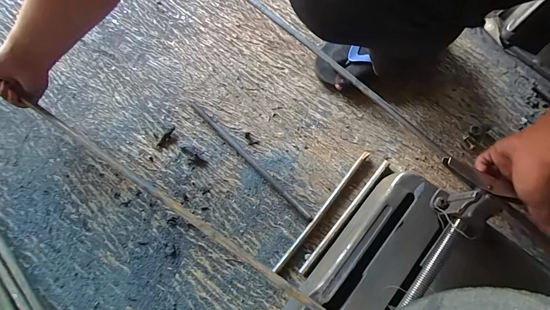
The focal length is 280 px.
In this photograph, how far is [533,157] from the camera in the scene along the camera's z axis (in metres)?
0.323

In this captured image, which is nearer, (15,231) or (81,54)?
(15,231)

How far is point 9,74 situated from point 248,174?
0.372 m

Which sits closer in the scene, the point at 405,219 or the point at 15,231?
the point at 405,219

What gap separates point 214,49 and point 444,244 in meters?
0.512

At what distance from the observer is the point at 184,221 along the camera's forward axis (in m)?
0.480

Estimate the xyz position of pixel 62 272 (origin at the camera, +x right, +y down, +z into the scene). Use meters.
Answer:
(-0.353, 0.194, 0.472)

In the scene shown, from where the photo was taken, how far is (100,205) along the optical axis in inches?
19.45

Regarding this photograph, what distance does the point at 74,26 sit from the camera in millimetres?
364

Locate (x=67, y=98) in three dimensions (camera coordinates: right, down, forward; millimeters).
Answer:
(-399, -108, 547)

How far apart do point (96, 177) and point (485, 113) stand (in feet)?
2.331

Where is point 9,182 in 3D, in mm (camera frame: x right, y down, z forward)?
(-484, 50, 516)

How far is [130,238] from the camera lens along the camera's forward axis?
0.478 metres

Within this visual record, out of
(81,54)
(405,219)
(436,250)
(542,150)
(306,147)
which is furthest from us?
(81,54)

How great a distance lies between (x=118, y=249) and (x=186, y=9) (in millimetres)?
479

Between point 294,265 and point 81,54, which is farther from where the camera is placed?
point 81,54

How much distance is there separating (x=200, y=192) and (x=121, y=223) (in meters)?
0.142

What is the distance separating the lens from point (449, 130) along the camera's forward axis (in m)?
0.508

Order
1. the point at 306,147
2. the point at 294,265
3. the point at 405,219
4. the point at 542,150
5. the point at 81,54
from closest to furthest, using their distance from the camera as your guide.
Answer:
the point at 542,150
the point at 405,219
the point at 294,265
the point at 306,147
the point at 81,54

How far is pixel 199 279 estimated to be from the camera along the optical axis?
46.0 centimetres

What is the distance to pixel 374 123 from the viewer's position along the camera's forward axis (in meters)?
0.515

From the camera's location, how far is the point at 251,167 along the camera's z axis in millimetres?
501

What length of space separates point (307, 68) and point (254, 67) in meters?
0.103
